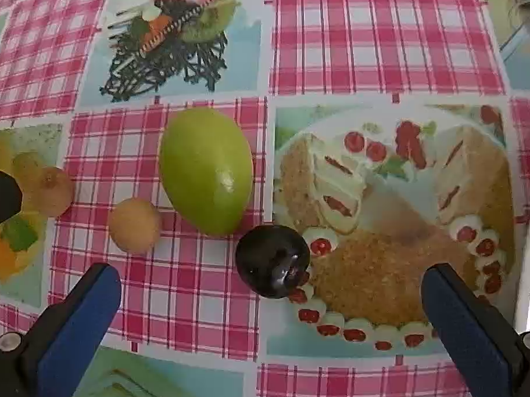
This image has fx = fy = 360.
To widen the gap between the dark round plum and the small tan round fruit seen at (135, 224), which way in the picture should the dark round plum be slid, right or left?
right
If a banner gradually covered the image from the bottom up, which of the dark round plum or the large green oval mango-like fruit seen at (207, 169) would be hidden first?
the dark round plum
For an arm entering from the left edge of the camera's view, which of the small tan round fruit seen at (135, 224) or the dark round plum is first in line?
the small tan round fruit
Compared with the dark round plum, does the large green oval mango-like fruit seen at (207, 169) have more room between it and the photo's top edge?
no
